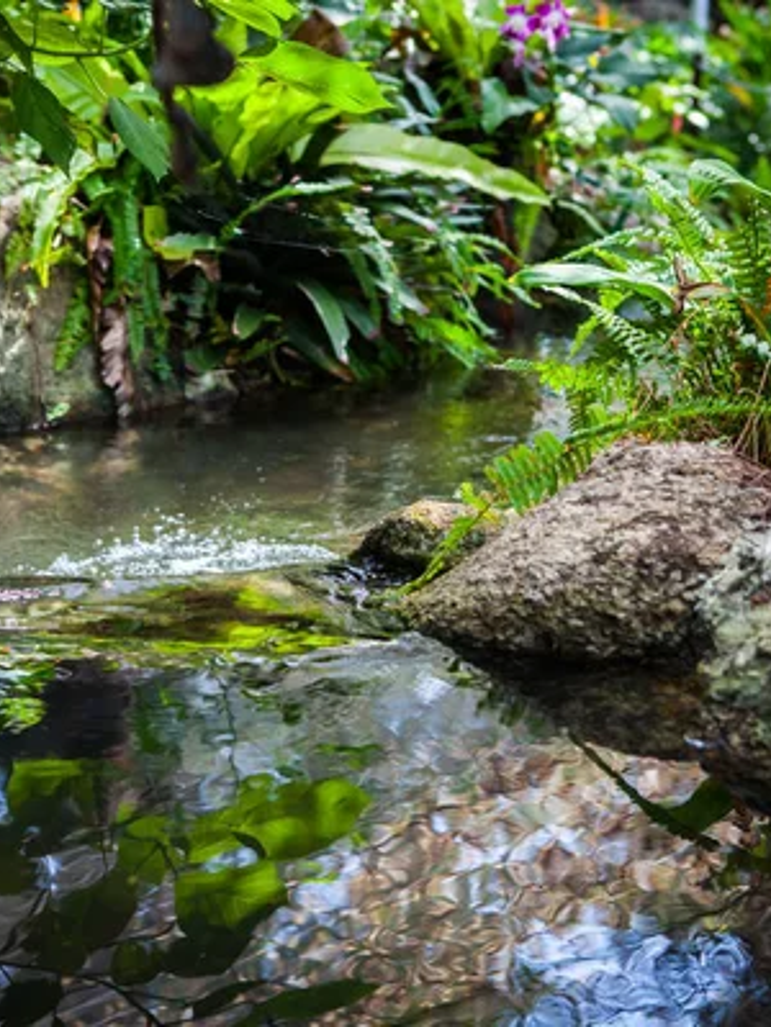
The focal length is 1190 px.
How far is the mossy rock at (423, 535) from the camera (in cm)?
261.7
